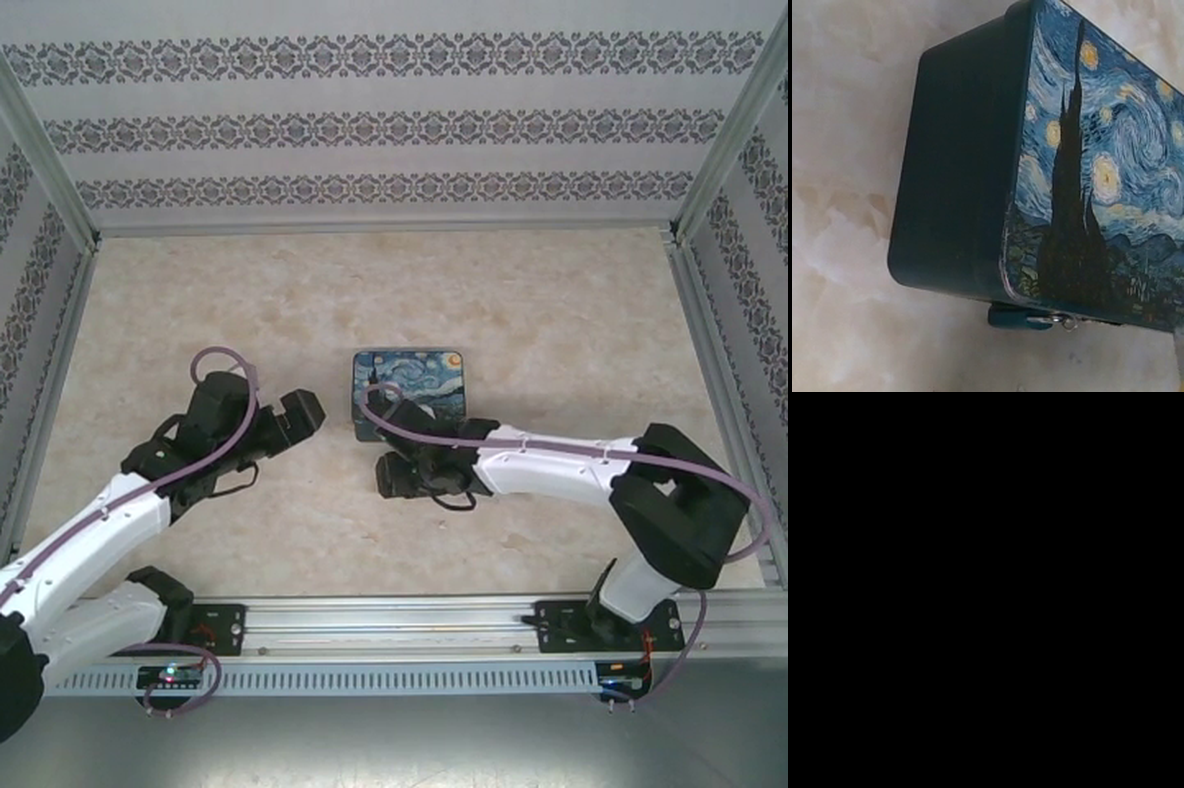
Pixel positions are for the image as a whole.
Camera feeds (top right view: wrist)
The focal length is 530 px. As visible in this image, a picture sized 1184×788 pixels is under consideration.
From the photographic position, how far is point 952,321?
271mm

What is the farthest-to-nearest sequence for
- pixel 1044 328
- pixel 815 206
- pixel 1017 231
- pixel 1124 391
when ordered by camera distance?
1. pixel 1124 391
2. pixel 1044 328
3. pixel 815 206
4. pixel 1017 231

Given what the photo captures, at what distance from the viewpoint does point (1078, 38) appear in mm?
237

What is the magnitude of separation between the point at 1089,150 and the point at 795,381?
157mm

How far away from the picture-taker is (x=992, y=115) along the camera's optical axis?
0.216m

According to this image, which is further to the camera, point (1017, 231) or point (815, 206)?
point (815, 206)

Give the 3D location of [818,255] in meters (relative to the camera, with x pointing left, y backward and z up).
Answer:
(0.072, -0.218, -0.025)

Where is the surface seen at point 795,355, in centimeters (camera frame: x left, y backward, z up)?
(7.8, -20.6, -6.5)

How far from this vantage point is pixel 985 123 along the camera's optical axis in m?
0.217

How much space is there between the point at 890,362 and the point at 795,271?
65 mm

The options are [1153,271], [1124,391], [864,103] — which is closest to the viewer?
[864,103]

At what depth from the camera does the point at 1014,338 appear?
304 mm

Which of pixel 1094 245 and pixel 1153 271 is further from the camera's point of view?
pixel 1153 271

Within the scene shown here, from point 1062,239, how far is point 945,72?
95 millimetres

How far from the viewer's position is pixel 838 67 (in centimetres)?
23.3

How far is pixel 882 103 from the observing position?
25.0 cm

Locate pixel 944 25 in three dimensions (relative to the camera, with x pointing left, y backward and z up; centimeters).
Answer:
(2.4, -28.4, 9.2)

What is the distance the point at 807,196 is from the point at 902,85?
78 mm

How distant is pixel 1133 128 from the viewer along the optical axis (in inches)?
10.45

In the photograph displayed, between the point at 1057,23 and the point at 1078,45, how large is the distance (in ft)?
0.053

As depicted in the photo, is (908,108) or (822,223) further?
(908,108)

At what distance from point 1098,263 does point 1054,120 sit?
6.5 cm

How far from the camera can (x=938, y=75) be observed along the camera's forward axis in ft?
0.828
